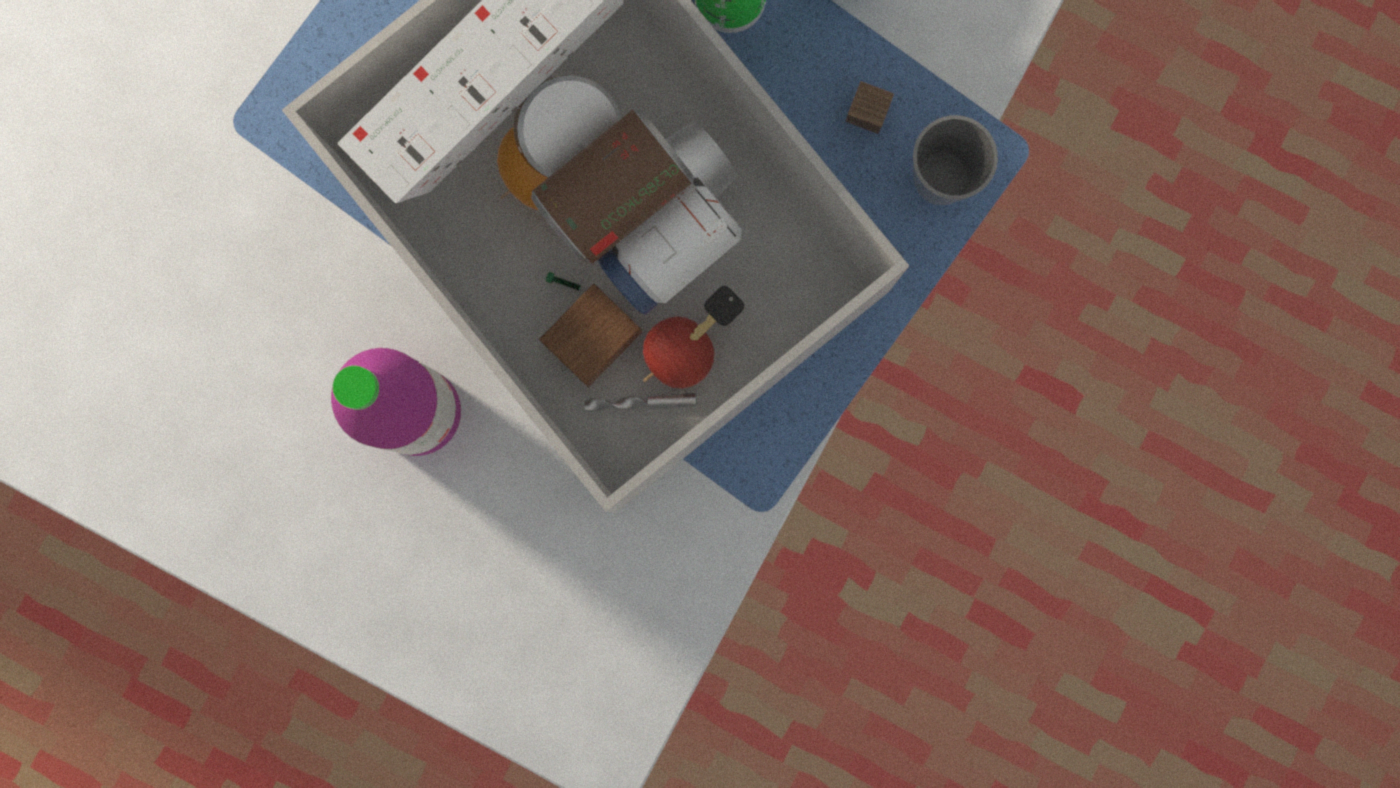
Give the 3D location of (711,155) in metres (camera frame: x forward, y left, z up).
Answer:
(1.609, -0.009, 0.196)

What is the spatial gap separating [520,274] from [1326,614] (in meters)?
1.365

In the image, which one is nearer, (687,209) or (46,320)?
(687,209)

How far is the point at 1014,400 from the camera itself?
8.437 feet

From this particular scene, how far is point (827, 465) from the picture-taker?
256.6 centimetres

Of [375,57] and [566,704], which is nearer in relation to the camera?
[375,57]

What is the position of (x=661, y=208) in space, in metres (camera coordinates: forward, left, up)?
(1.548, 0.030, 0.147)

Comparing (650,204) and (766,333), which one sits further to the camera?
(766,333)

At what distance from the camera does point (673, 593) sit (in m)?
1.660

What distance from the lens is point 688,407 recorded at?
1667 mm

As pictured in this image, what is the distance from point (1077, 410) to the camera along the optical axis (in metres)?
2.571

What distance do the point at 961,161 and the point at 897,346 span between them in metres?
0.909

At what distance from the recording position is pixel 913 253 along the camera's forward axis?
1678 millimetres

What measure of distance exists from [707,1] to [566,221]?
24.9cm

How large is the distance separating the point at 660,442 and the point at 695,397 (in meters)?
0.049

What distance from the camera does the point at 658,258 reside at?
5.050ft

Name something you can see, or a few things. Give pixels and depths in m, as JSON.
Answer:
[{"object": "block", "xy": [869, 107], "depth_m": 1.656}, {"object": "bolt", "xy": [561, 281], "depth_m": 1.667}]

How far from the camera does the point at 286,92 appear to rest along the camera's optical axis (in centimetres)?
168.9
